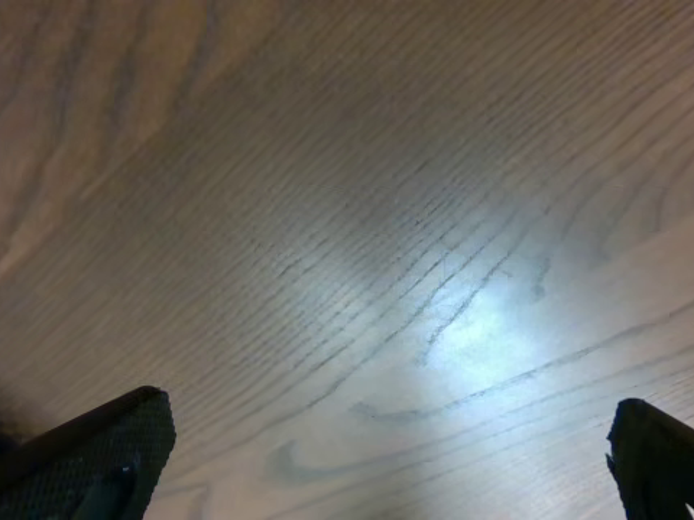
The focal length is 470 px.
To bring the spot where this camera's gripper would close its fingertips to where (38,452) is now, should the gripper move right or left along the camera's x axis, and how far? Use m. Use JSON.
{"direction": "left", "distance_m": 0.052}

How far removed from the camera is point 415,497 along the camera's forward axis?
31.5 centimetres

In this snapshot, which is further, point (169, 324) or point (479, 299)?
point (169, 324)

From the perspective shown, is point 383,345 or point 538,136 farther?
point 383,345

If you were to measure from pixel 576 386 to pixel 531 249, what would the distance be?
3.79 inches

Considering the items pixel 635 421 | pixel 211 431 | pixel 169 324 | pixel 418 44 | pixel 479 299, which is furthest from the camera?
pixel 211 431

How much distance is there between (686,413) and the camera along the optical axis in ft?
0.867

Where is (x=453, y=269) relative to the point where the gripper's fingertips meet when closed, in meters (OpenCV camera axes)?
(0.046, -0.030, 0.139)

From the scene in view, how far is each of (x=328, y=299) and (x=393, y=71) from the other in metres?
0.117

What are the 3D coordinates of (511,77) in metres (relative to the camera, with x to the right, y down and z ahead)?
(0.069, -0.077, 0.191)

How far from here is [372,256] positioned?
0.234 metres

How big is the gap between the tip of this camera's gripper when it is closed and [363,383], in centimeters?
18.2

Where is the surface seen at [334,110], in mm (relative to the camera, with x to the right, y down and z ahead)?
(-5, -65, 204)

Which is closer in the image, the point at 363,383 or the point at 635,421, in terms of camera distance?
the point at 635,421

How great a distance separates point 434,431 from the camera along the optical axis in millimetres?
286

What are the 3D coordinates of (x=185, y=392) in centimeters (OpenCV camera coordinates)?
(-9.4, 7.8, 28.6)

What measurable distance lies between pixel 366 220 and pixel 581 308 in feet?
0.405

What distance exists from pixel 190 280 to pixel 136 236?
3.3cm

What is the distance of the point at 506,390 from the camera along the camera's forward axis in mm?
267

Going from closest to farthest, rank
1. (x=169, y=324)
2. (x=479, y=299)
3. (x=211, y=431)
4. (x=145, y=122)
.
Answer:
(x=145, y=122)
(x=479, y=299)
(x=169, y=324)
(x=211, y=431)

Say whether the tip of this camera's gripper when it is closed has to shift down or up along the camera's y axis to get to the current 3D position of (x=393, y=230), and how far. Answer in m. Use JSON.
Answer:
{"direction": "up", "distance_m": 0.049}

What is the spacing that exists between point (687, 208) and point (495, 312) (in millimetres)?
104

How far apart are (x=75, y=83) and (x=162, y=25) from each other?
0.048 meters

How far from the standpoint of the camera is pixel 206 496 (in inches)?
12.97

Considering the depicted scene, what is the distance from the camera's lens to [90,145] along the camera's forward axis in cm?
22.1

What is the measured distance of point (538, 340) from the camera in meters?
0.249

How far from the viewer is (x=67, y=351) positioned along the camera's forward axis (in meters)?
0.279
